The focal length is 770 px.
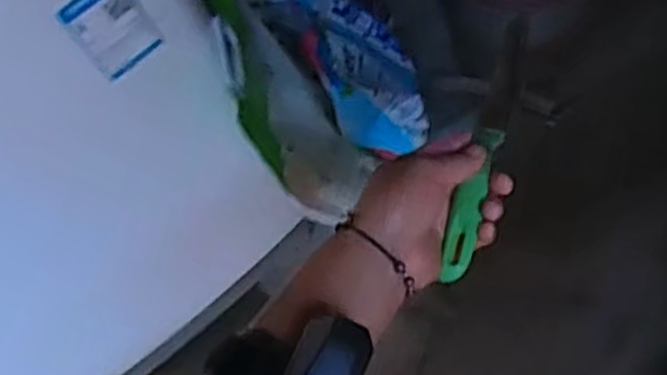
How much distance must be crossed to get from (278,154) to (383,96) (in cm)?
22.3

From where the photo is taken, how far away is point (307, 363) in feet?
1.126

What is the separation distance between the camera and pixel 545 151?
4.494 feet

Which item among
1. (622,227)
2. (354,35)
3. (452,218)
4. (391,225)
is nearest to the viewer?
(391,225)

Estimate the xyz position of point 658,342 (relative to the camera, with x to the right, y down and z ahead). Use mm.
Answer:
(529, 254, 1172)

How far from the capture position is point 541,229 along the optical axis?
1343mm

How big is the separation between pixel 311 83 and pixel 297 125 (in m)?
0.067

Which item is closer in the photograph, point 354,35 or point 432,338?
point 354,35

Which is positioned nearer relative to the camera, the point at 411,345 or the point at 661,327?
the point at 661,327

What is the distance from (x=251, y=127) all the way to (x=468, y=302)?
0.616m

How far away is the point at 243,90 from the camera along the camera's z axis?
0.888 meters

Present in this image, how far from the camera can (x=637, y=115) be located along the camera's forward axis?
1.276m

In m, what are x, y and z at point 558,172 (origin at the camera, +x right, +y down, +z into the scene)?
(0.409, -0.028, 1.351)

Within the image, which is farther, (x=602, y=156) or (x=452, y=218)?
(x=602, y=156)

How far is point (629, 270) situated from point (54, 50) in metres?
0.925

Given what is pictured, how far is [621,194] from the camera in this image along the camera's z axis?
1.278 metres

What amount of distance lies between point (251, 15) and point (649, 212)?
71.1 centimetres

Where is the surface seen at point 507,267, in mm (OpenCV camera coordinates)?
(309, 142, 1332)

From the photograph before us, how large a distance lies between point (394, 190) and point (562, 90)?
1021 mm

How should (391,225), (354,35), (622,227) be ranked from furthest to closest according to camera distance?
(622,227) > (354,35) > (391,225)

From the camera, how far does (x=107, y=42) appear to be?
772mm

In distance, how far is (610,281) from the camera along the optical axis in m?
1.248

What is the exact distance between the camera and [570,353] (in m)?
1.241
